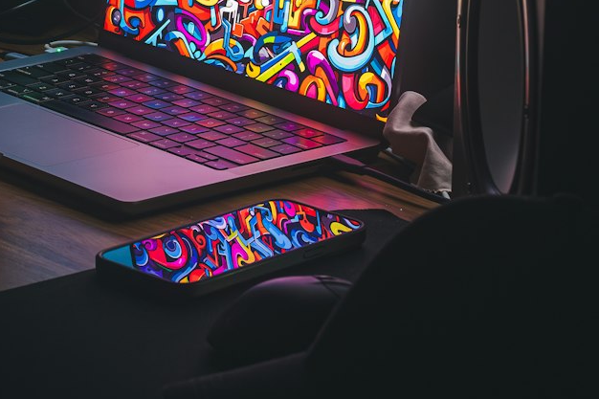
Length of the smartphone near (229, 250)? (in metres) 0.16
